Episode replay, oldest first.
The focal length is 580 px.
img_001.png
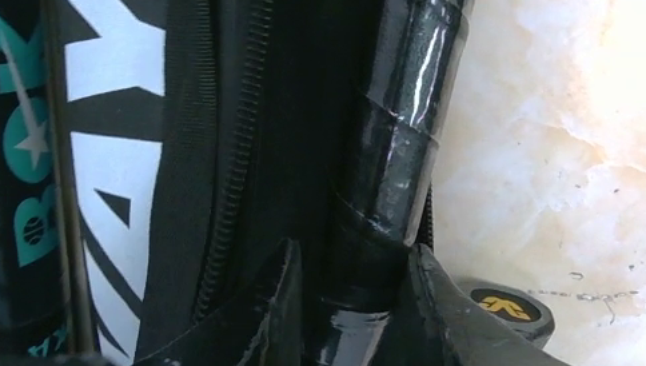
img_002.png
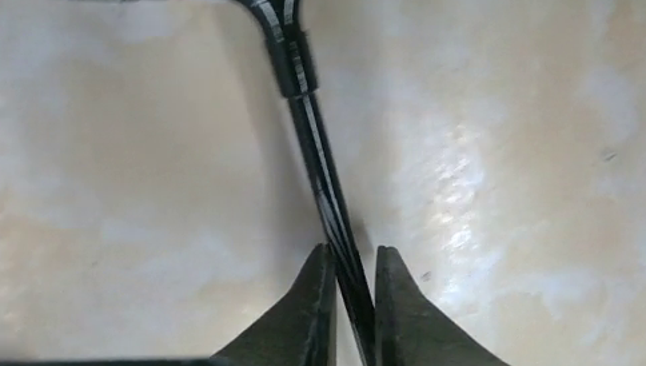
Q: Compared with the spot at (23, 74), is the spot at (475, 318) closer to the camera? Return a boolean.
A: False
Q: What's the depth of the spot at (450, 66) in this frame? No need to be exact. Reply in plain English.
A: The spot at (450, 66) is at a depth of 6 inches.
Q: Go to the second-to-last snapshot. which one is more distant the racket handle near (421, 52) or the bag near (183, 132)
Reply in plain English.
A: Between the racket handle near (421, 52) and the bag near (183, 132), the more distant from the lens is the bag.
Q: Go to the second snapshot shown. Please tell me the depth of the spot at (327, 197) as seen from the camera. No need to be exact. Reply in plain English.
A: The camera is separated from the spot at (327, 197) by 6 inches.
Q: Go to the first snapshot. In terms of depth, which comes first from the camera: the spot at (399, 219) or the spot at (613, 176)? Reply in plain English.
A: From the camera's viewpoint, the closer of the spot at (399, 219) and the spot at (613, 176) is the spot at (399, 219).
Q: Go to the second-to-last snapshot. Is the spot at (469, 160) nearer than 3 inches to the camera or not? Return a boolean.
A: False
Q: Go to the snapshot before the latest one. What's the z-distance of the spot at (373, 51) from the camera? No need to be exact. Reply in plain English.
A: From where the picture was taken, the spot at (373, 51) is about 5 inches away.
